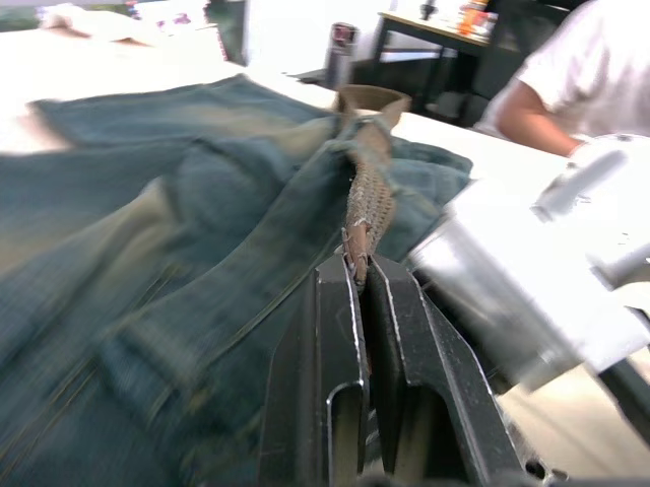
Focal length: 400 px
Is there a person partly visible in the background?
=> Yes, at the right.
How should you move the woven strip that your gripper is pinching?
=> Keep a firm grip and pull it slowly so it doesn't slip out or snag on the fabric.
Work out how far the point at (x=418, y=343) is from the camera's viewpoint. Tell me briefly.
=> Somewhere near 6.5 centimetres.
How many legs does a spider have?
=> A spider has eight legs.
How far into the scene is the point at (x=245, y=441), counting from the camera? Tell me briefly.
=> Around 15.1 centimetres.
What distance is the braided belt @ (x=368, y=198) from the camera at? Tell me briefly.
=> Approximately 11.0 centimetres.
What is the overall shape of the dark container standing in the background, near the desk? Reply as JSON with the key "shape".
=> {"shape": "cylinder"}
